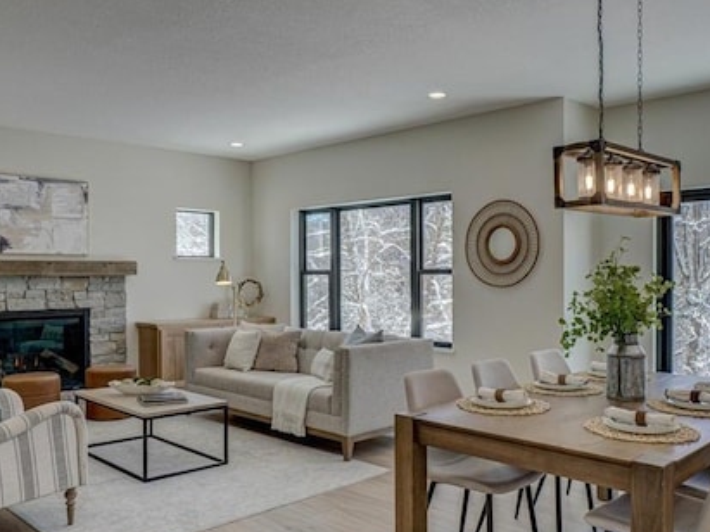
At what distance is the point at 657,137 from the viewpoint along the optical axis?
542cm

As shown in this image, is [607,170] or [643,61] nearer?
[607,170]

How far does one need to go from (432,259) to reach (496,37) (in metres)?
2.89

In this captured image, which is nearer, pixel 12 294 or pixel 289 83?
pixel 289 83

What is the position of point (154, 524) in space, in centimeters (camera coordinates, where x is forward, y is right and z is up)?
(354, -106, -137)

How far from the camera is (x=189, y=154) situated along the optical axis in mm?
7872

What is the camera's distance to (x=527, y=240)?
5.54 meters

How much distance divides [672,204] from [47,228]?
227 inches

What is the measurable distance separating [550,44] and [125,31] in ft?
8.33

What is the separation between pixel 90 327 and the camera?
276 inches

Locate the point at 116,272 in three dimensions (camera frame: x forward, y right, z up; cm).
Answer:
(702, -247, -7)

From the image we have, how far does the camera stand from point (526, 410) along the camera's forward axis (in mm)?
2708

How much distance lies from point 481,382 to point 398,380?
160 cm

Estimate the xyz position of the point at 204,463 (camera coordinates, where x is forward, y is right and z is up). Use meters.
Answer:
(4.66, -1.04, -1.38)

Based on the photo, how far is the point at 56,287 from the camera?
677 centimetres

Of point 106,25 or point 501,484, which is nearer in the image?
point 501,484

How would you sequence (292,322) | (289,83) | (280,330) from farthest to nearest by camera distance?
(292,322) > (280,330) > (289,83)

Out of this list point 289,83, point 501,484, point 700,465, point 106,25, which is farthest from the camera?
point 289,83

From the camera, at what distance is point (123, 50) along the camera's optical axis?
4.29 metres

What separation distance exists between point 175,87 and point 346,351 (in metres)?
2.37

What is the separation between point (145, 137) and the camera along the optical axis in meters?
6.99

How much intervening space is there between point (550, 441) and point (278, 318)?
601 cm

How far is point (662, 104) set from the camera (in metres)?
5.39
